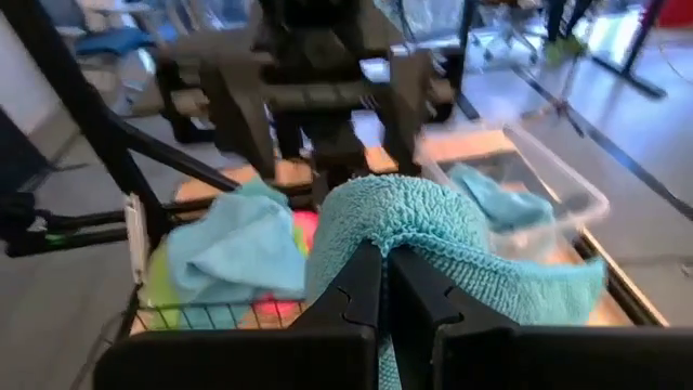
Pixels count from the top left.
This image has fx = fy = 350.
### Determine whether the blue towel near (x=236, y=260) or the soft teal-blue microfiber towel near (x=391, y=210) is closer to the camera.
Looks like the soft teal-blue microfiber towel.

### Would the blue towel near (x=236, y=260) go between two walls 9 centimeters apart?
nope

